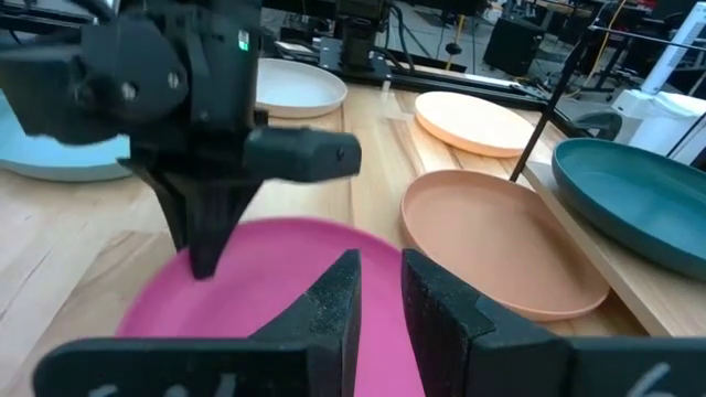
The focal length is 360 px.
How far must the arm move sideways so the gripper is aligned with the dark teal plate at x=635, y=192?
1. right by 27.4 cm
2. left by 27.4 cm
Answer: 1
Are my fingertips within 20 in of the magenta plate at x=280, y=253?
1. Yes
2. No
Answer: 1
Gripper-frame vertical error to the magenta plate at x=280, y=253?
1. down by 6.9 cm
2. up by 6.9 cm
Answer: 1
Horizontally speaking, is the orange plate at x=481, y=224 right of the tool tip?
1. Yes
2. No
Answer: 1
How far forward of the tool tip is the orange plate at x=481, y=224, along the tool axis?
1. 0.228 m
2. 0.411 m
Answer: 1
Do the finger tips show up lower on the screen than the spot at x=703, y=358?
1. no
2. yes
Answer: 1
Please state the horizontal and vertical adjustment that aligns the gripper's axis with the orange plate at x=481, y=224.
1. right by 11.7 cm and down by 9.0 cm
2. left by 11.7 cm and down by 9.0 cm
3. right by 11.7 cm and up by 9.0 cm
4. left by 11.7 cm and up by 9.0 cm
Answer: 1
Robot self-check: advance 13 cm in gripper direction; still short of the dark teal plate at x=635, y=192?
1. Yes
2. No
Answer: 1
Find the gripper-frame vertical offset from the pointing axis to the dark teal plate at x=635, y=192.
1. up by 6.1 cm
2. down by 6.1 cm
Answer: 2
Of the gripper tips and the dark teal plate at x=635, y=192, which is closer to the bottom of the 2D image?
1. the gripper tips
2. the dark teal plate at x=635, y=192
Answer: 1
